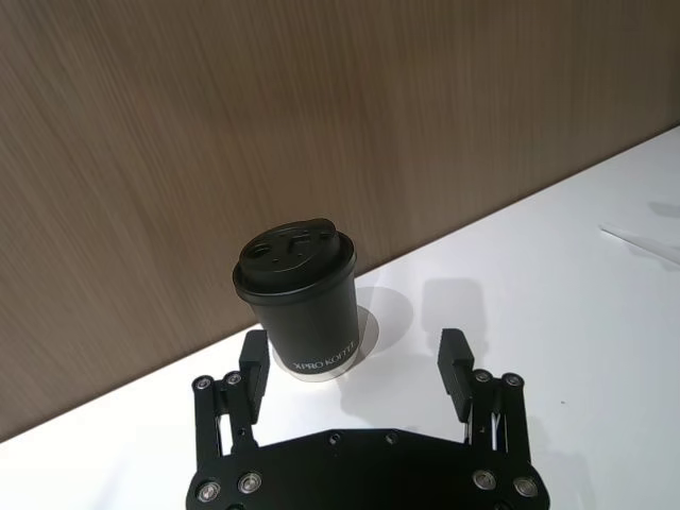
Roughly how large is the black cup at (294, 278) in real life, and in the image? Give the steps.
Real size ≈ 11.5 cm
Edge pixels: (292, 223), (298, 377)
Size in pixels = √((298 − 292)² + (377 − 223)²) = 154 px
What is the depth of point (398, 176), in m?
0.42
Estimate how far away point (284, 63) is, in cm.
32.7
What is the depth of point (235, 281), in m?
0.28
